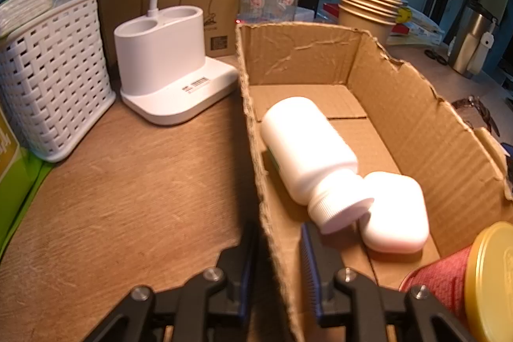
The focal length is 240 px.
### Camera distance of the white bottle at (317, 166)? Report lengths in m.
It's roughly 0.116m from the lens.

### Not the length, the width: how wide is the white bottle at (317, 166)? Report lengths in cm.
Close to 4.0cm.

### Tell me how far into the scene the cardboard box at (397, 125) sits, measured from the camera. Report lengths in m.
Estimated at 0.171m.

